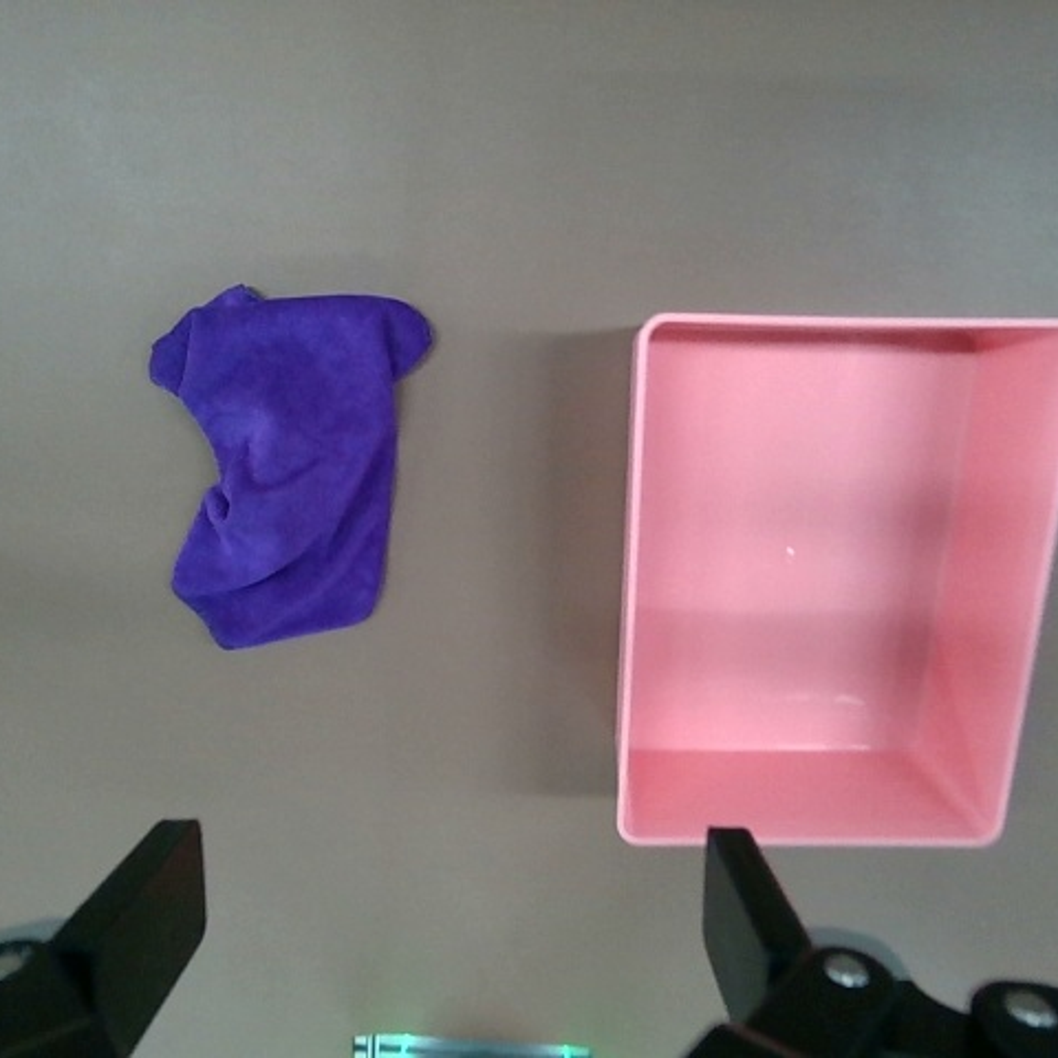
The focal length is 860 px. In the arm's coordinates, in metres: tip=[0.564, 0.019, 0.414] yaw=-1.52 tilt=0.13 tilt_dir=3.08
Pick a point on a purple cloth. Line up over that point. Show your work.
Purple cloth: pixel (285, 380)
Where the gripper would land: (504, 471)
Gap right in the image ≈ -0.136 m
Gap up in the image ≈ 0.064 m
Image right, in the arm's axes = (cos(yaw), sin(yaw)) = (cos(-1.52), sin(-1.52)) = (0.051, -0.999)
Image up, in the arm's axes = (-sin(yaw), cos(yaw)) = (0.999, 0.051)
Move = gap right × image right + gap up × image up = -0.136 × (0.051, -0.999) + 0.064 × (0.999, 0.051) = (0.057, 0.139) m
New position = tip + move = (0.564, 0.019) + (0.057, 0.139) = (0.621, 0.158) m
Distance to move = √(0.057² + 0.139²) = 0.150 m
Lined up before moving (within 0.02 m)? 0.150 ≥ 0.02, so no
